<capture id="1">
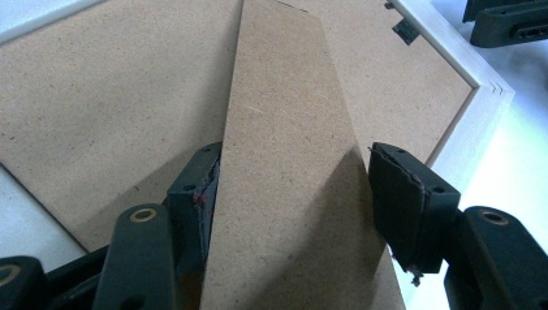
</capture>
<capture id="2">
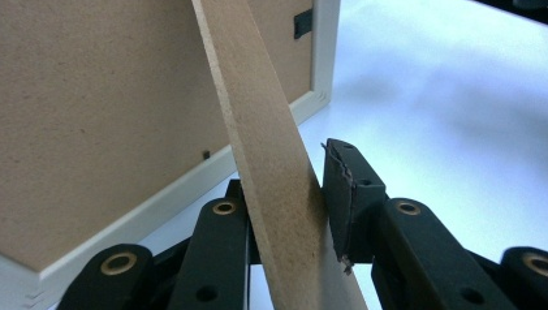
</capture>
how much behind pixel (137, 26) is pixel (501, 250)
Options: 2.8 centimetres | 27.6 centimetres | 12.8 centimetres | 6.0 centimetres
6.0 centimetres
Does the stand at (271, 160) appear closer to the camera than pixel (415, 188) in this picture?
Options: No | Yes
Yes
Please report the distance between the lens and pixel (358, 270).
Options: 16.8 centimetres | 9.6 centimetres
16.8 centimetres
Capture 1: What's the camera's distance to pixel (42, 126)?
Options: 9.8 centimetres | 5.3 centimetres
9.8 centimetres
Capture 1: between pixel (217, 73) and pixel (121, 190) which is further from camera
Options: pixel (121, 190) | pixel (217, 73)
pixel (217, 73)
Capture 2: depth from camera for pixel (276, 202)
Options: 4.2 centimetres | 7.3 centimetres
7.3 centimetres
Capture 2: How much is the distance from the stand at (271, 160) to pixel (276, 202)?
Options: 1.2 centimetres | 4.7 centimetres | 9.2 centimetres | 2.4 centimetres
1.2 centimetres
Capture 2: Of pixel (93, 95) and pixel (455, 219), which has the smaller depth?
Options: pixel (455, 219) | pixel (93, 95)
pixel (93, 95)
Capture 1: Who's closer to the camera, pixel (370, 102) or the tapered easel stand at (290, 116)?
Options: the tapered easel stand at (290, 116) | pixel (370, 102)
the tapered easel stand at (290, 116)
